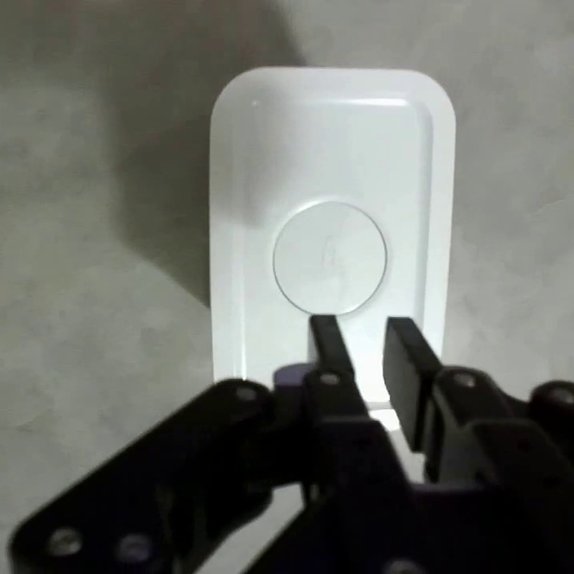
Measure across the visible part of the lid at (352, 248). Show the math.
Actual size ≈ 10.7 cm
Endpoints: (209, 244), (450, 252)
Size in the image = √((450 - 209)² + (252 - 244)²) = 241 px
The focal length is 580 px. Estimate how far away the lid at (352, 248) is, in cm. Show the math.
Distance = focal length × actual size / size in the image = 580 × 10.7 / 241 = 25.8 cm
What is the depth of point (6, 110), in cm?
38.7
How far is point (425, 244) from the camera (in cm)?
25.9
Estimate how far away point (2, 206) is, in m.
0.398
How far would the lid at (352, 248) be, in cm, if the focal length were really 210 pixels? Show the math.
Distance = focal length × actual size / size in the image = 210 × 10.7 / 241 = 9.3 cm
